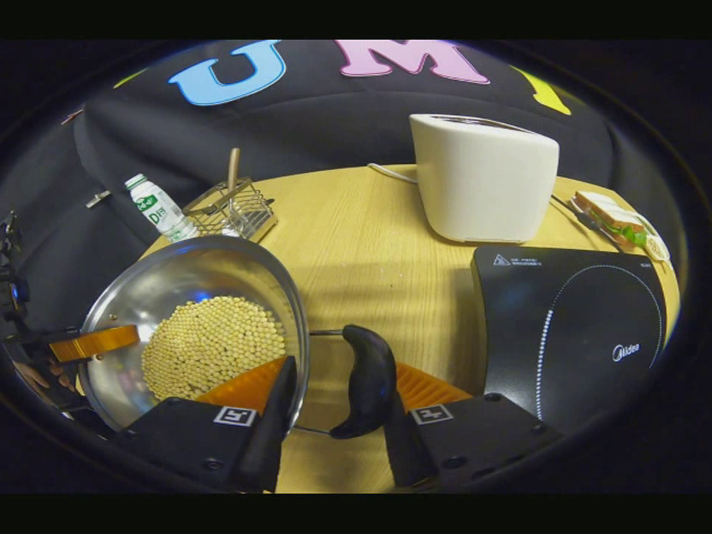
The nearer to the camera, of point <475, 196> and point <273, 378>, is point <273, 378>.
The 3D distance between point <273, 378> and point <219, 414> comes to 1.9 in.
The distance from the camera to point <433, 195> is 8.7 in.
The distance between the lens and point <496, 397> is 2.6 in.
Going straight from point <178, 153> to point <433, 195> covers 31.5 in.
The distance from the camera to point <319, 302> exceeds that to point <219, 414> by 6.8 in.
Seen from the camera, point <178, 153> lies at a depth of 18.0 in.
